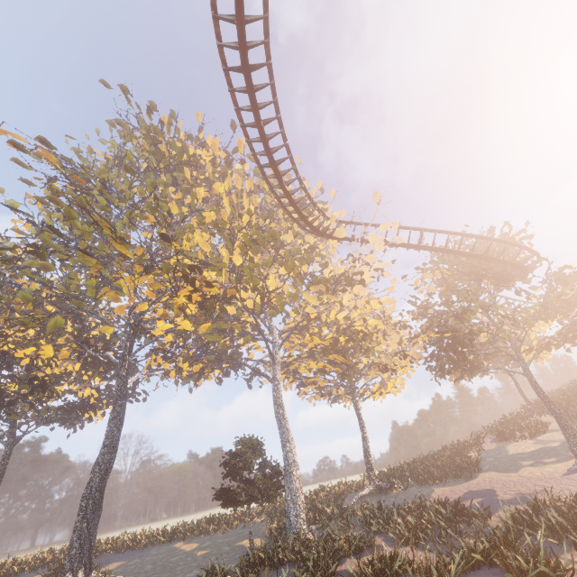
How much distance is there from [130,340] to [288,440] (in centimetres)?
1578

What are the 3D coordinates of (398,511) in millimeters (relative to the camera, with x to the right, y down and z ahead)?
(7333, 14937, 19312)

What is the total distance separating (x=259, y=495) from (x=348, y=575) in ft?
24.0

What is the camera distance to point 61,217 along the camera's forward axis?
19.0 metres

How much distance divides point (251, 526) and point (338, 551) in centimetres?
663

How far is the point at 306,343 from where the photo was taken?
116ft

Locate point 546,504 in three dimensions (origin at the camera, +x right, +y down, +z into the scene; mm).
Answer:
(13206, 11039, 14750)

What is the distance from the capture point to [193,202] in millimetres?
19516

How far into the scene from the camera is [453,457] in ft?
93.5

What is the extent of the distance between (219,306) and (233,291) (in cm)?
232

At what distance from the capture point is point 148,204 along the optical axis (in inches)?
808

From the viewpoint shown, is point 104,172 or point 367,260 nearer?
point 367,260

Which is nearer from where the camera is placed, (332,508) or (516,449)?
(332,508)

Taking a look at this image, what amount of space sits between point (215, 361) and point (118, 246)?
16150mm

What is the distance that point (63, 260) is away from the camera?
63.5 feet

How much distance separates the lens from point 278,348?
2695 cm

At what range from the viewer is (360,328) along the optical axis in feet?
92.4

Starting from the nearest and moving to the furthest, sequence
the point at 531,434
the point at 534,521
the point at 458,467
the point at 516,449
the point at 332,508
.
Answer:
1. the point at 534,521
2. the point at 332,508
3. the point at 458,467
4. the point at 516,449
5. the point at 531,434

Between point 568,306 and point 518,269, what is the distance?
309 inches

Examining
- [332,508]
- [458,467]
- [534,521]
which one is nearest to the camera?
[534,521]

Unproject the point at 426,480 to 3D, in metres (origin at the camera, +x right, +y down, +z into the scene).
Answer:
(11.56, 16.00, 24.09)

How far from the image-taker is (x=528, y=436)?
28.8m

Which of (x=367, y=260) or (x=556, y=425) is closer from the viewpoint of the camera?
(x=367, y=260)
